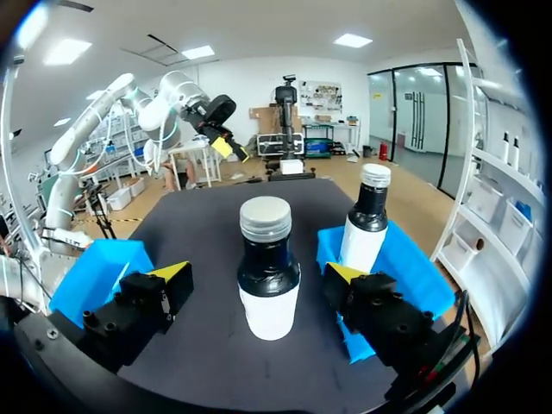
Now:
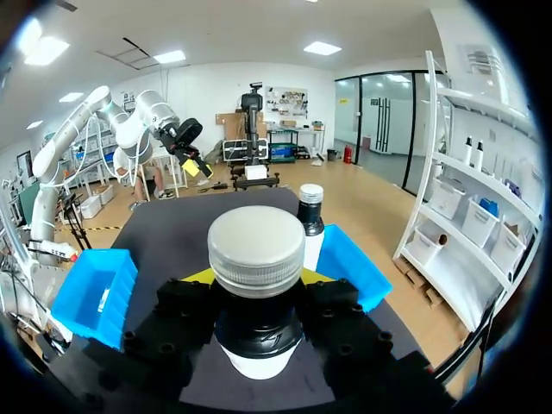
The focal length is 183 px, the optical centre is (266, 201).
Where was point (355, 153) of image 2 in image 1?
[391, 149]
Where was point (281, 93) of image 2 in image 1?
[315, 87]
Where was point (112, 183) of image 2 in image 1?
[143, 176]
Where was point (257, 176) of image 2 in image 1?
[293, 171]
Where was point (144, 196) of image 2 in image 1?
[175, 188]
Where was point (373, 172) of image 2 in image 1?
[409, 171]
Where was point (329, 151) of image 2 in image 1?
[364, 147]
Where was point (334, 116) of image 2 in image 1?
[368, 111]
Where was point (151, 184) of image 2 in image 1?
[183, 177]
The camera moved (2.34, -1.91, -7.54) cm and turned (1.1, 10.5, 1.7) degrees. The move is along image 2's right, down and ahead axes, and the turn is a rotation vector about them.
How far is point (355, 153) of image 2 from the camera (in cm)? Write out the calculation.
Same point in image 1: (391, 149)
Lens distortion: too large to triangulate
Depth by eye ≈ 400.0 cm
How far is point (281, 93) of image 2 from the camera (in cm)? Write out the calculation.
Same point in image 1: (315, 87)
Lens distortion: too large to triangulate
Depth by eye ≈ 397.4 cm
